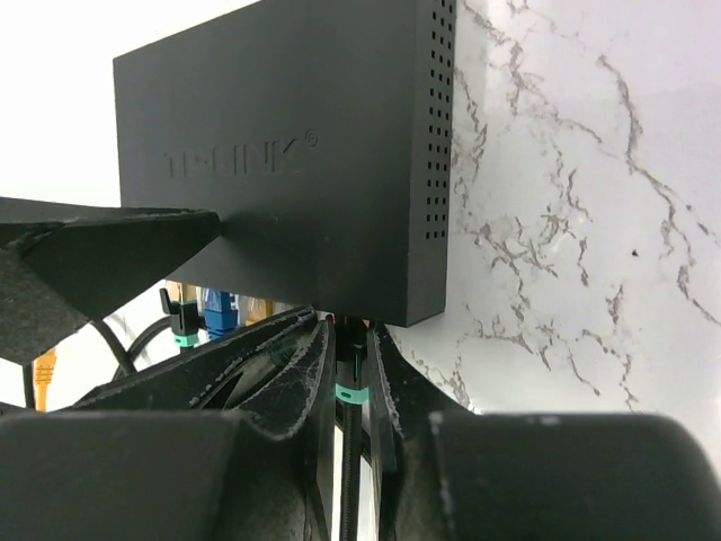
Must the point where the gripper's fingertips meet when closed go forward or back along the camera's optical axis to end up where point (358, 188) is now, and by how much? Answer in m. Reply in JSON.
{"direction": "back", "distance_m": 0.022}

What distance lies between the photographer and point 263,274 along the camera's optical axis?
0.156 meters

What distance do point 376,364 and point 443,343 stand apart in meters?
0.047

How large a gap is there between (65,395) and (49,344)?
0.252 metres

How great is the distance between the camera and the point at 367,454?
162 mm

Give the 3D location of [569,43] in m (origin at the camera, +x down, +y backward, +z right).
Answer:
(-0.060, -0.114, 0.055)

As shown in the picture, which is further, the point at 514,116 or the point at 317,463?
the point at 514,116

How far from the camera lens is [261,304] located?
0.172 meters

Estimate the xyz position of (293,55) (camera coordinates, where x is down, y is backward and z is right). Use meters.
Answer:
(-0.067, -0.135, -0.020)

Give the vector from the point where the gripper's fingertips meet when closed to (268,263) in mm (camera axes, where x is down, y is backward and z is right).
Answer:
(-24, -4, -29)

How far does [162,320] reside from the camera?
24.4 centimetres

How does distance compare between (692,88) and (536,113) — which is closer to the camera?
(692,88)

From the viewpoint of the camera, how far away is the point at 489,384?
0.137 m

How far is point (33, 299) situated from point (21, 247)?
0.020 meters

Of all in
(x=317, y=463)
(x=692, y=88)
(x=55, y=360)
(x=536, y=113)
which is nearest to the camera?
(x=317, y=463)

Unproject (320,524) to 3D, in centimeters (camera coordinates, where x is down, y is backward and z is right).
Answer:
(4.7, -8.0, -0.7)

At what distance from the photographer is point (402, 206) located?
4.70 inches

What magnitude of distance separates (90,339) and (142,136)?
181 millimetres

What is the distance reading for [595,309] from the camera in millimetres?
117

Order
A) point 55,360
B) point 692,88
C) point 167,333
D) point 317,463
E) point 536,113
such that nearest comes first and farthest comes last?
point 317,463 < point 692,88 < point 536,113 < point 167,333 < point 55,360

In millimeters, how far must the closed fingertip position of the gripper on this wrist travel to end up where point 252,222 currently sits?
52

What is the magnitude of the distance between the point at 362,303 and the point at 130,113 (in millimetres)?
145

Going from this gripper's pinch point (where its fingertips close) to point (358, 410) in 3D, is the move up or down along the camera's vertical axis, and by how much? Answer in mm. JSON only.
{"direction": "down", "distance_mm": 26}

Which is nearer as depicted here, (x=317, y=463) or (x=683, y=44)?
(x=317, y=463)

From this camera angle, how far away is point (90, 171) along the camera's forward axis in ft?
0.914

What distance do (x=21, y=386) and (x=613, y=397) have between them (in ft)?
1.585

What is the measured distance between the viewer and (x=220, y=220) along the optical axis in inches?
6.54
